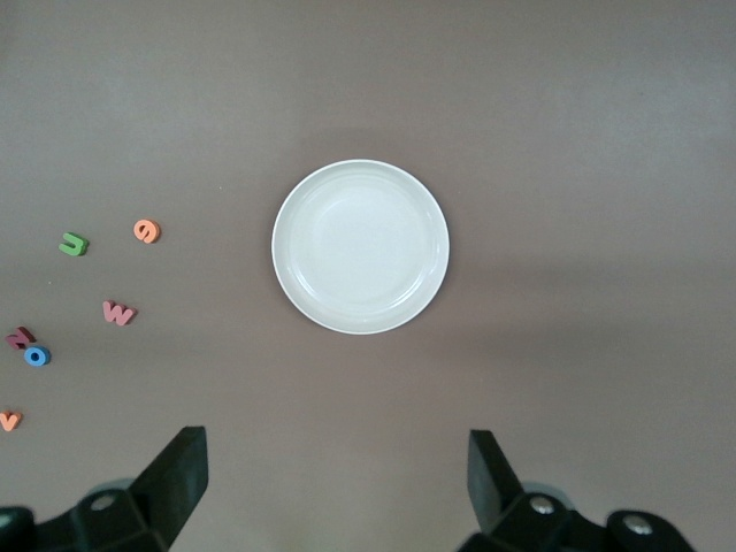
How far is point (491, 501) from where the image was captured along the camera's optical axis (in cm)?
12.1

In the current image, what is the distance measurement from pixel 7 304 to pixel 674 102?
81.2 centimetres

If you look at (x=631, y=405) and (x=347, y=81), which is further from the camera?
(x=631, y=405)

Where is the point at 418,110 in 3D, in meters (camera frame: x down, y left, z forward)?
(-0.184, -0.052, 0.489)

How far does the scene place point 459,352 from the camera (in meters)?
0.550

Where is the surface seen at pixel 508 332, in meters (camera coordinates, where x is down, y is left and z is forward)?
(0.068, -0.169, 0.544)

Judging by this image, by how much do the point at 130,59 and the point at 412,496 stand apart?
629 mm

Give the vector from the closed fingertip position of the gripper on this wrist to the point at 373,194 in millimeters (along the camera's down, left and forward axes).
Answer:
(-153, -13, 340)

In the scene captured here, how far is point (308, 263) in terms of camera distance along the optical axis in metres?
0.520

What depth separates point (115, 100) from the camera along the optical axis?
48.6 centimetres

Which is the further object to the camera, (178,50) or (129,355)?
(129,355)

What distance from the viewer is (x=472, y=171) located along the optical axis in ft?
1.651

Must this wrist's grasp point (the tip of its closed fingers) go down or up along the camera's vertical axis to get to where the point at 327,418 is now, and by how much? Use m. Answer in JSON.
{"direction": "down", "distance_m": 0.120}

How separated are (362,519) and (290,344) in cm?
26.9

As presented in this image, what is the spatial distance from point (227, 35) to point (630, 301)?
0.554m

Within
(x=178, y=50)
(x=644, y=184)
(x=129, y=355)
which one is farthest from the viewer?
(x=129, y=355)

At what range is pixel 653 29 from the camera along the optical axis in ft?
1.547

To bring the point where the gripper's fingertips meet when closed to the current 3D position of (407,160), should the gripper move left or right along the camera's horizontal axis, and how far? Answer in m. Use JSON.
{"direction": "right", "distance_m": 0.052}

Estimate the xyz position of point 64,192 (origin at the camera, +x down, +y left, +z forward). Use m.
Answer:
(-0.098, 0.353, 0.508)

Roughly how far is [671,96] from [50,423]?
2.783 ft

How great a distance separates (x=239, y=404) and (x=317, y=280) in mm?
195

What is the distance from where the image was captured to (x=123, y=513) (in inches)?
4.05

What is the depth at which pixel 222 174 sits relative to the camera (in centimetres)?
50.4

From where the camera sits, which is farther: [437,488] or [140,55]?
[437,488]

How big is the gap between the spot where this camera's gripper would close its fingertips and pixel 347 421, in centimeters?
42.7

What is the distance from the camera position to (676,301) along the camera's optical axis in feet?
1.756

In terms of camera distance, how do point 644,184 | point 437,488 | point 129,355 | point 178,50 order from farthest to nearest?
point 437,488 → point 129,355 → point 644,184 → point 178,50
